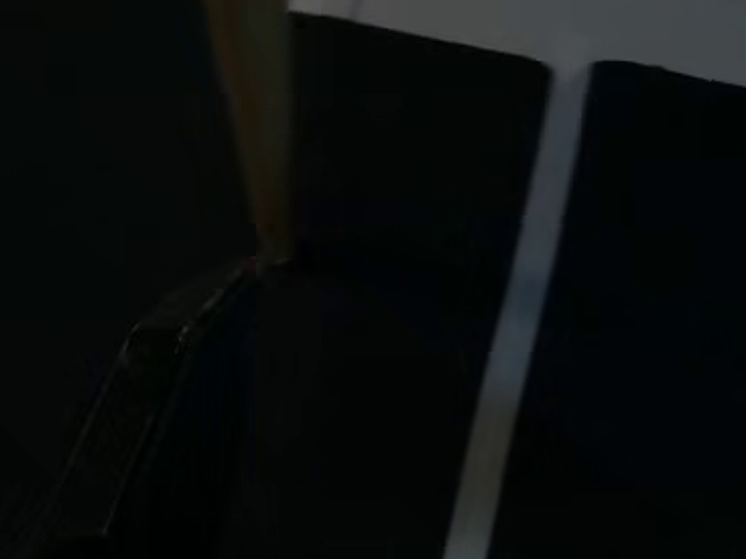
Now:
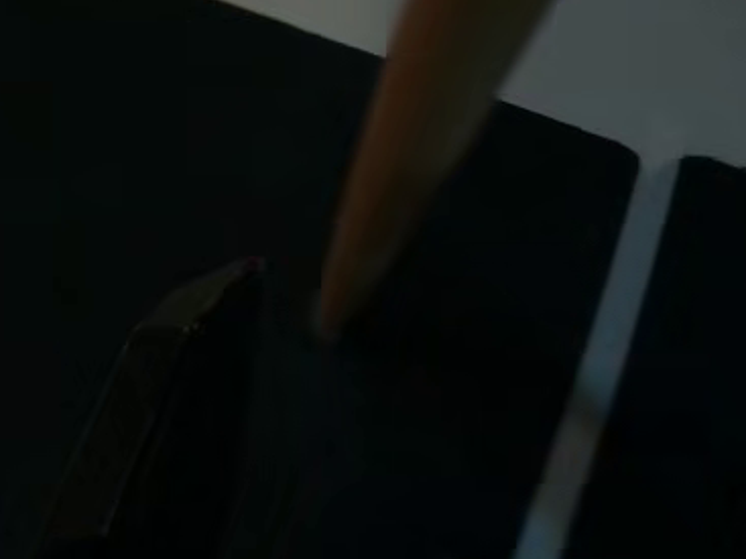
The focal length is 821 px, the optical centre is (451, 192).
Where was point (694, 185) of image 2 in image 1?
[607, 87]
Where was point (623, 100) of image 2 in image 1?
[531, 21]
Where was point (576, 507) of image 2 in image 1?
[519, 379]
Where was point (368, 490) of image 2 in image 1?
[329, 381]
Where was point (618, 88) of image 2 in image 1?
[527, 11]
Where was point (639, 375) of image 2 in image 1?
[567, 257]
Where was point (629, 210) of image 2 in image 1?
[545, 114]
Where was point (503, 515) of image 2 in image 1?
[452, 392]
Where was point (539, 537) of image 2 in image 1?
[488, 409]
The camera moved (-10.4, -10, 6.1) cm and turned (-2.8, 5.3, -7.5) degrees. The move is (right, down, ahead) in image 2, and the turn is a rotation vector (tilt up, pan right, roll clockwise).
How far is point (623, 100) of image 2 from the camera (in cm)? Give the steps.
In image 1: (531, 21)
Lens distortion: small
Without the rotation = (531, 21) rotated by (2.8, -5.3, 7.5) degrees = (480, -13)
Shift in x = 480 − 623 = -143 px
Pixels from centre = 480 − 451 = 29 px
Depth = (focal length × move right − pixels from centre × move ahead) / shift = (821 × (-10.4) − 29 × 6.1) / (-143) = (-8538.4 − 176.9) / (-143) = -8715.3 / (-143) = 60.9 cm
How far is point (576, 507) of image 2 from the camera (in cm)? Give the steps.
In image 1: (519, 379)
Lens distortion: small
Without the rotation = (519, 379) rotated by (2.8, -5.3, 7.5) degrees = (421, 339)
Shift in y = 339 − 507 = -168 px
Pixels from centre = 339 − 192 = 147 px
Depth = (focal length × move down − pixels from centre × move ahead) / shift = (821 × (-10) − 147 × 6.1) / (-168) = (-8210 − 896.7) / (-168) = -9106.7 / (-168) = 54.2 cm
